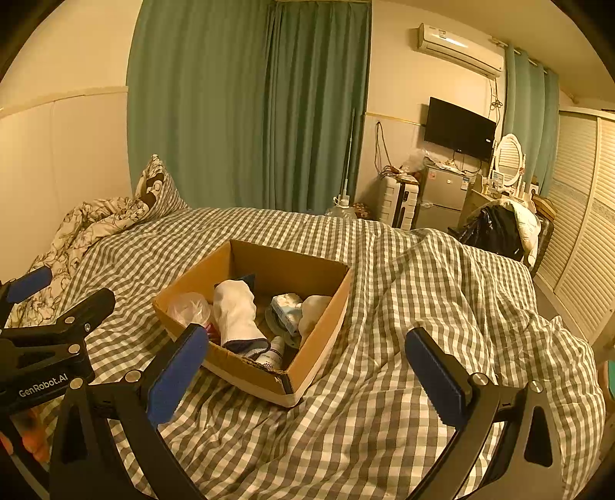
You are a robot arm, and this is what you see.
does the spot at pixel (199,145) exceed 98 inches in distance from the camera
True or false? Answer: false
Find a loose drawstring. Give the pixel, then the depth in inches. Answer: not in this picture
